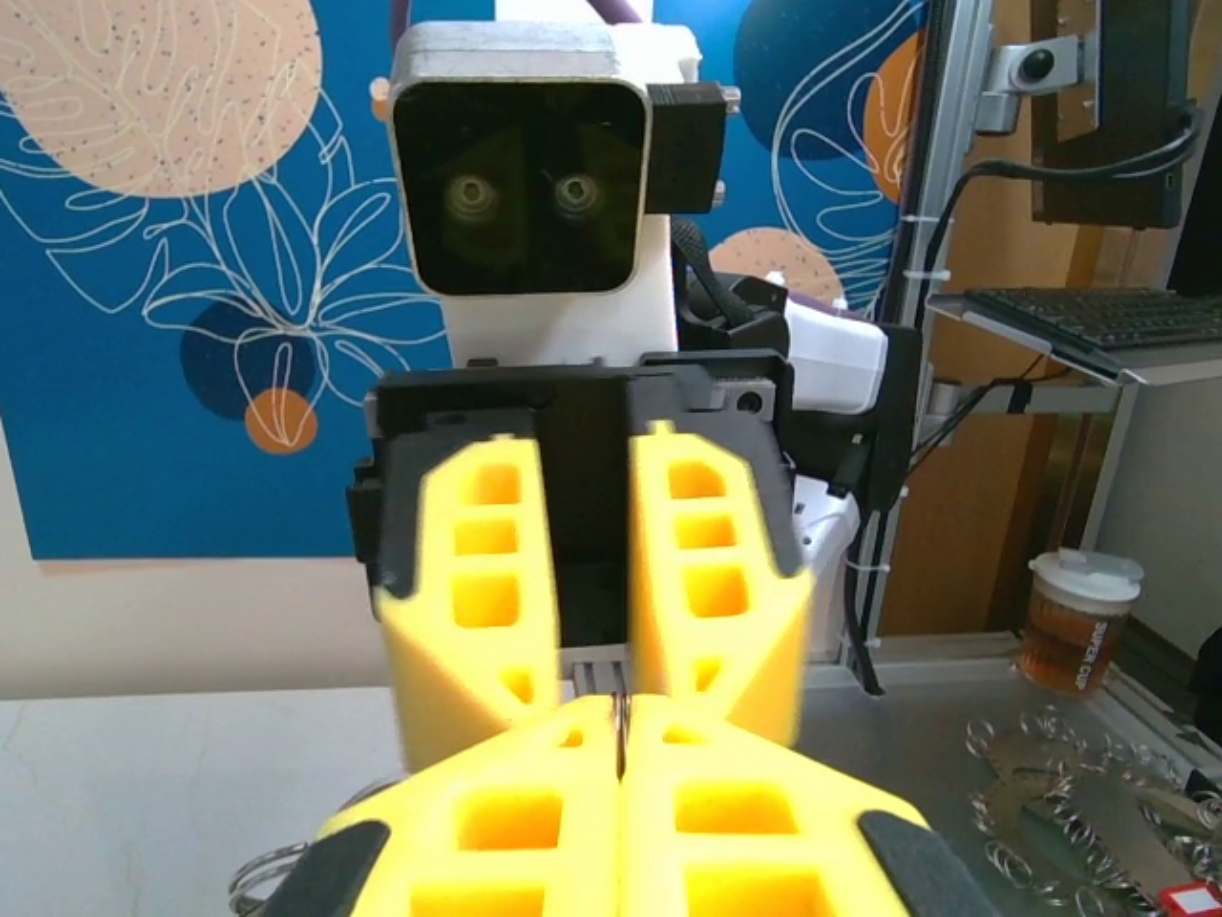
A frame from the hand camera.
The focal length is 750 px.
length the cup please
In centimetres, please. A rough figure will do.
14
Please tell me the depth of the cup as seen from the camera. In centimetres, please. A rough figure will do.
72
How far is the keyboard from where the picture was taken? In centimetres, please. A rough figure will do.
60
